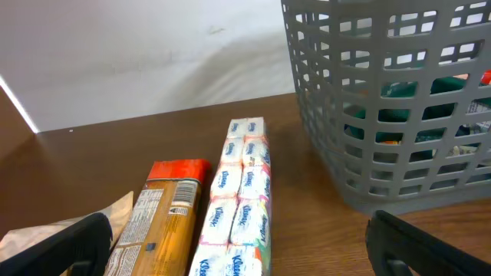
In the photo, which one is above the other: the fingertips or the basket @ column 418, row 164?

the basket @ column 418, row 164

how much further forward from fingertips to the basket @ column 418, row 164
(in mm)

120 millimetres

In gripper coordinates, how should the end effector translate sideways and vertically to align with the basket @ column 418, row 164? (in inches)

right 6 inches and down 2 inches

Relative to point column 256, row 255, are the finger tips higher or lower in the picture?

higher

